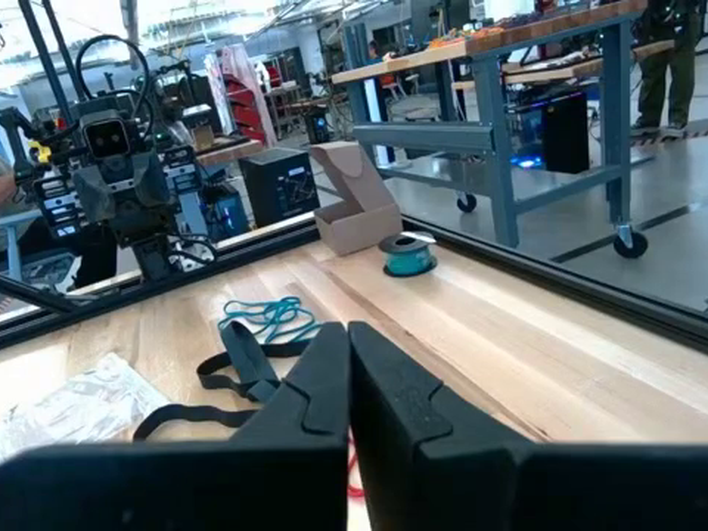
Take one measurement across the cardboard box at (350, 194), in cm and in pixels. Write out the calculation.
True size ≈ 15.7 cm
Opposite edges: (333, 144), (368, 247)
Size in pixels = √((368 − 333)² + (247 − 144)²) = 109 px
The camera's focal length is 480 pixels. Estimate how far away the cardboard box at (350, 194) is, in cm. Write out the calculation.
Distance from the camera = focal length × true size / size in pixels = 480 × 15.7 / 109 = 69.1 cm
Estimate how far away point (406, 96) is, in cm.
353.8
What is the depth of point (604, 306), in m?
0.418
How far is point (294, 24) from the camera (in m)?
4.399
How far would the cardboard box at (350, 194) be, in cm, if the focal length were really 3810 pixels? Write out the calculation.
Distance from the camera = focal length × true size / size in pixels = 3810 × 15.7 / 109 = 548.8 cm
